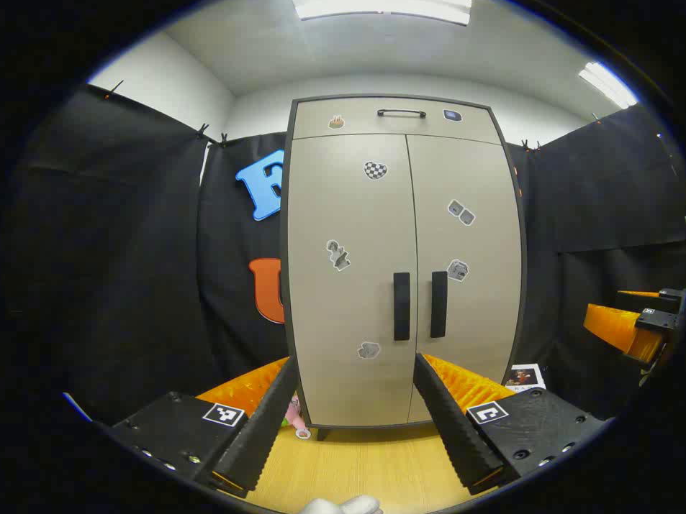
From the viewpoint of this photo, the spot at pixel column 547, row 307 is 0.734 metres away.
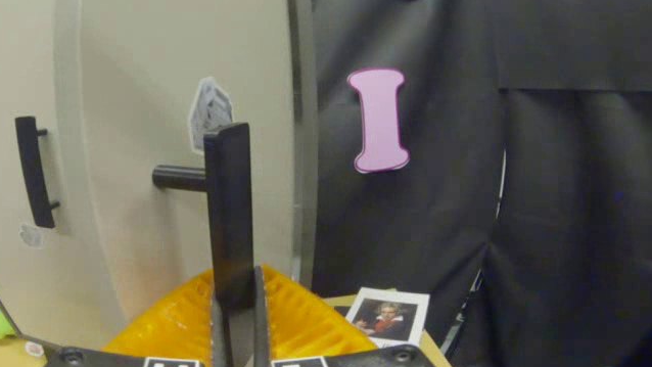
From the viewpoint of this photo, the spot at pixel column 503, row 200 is 1.048 metres away.
